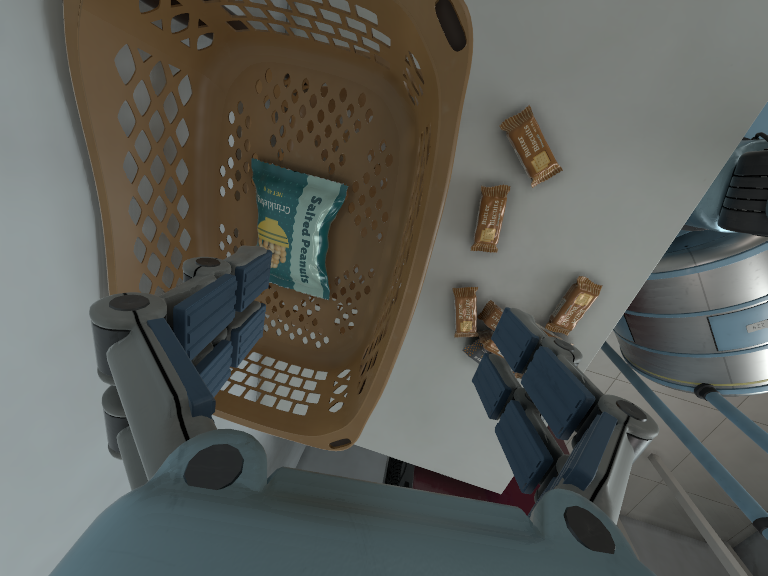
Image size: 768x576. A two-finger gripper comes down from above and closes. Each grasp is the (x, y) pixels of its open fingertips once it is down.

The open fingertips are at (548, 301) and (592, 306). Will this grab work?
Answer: Yes

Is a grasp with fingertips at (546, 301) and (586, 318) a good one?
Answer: Yes

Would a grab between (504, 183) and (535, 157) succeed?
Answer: No

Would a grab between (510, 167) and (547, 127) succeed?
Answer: Yes

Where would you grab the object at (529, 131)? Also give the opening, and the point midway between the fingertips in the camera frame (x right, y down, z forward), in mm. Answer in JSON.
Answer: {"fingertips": [[510, 161], [548, 135]], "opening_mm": 62, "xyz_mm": [230, -221, 470]}

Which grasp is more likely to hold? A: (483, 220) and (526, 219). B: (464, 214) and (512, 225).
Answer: B

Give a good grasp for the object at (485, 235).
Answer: [[470, 217], [506, 220]]

